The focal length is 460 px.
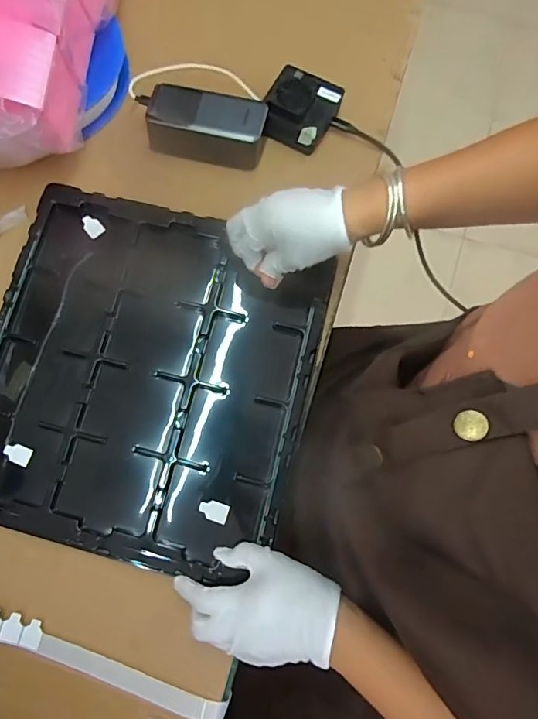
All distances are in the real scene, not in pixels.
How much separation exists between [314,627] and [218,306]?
31.4cm

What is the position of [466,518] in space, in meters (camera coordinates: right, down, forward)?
(0.102, 0.087, 0.264)

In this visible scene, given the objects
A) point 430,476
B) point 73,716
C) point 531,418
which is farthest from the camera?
point 73,716

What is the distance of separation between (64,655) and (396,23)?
2.717 feet

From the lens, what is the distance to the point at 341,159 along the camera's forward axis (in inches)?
22.75

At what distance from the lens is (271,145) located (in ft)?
1.874

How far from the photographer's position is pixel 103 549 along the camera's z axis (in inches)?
16.11

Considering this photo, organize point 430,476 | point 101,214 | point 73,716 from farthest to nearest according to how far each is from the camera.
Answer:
point 101,214, point 73,716, point 430,476

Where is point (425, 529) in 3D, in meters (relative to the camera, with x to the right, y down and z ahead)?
(0.089, 0.104, 0.290)

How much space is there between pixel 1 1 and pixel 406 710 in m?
0.676

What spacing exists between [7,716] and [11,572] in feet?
0.418

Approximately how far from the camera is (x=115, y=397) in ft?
1.497

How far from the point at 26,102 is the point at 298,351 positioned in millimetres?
343

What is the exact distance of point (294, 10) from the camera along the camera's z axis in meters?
0.668

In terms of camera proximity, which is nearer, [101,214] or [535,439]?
[535,439]

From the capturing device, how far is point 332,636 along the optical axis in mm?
382

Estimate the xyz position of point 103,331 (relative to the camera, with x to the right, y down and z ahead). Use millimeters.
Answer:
(-180, -28, 469)

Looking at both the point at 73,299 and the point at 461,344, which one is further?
the point at 73,299

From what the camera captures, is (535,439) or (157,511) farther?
(157,511)

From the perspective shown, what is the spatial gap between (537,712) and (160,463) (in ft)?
1.057

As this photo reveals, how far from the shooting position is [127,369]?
46.5 cm

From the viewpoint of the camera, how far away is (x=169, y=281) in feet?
1.641

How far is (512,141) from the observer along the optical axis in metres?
0.419
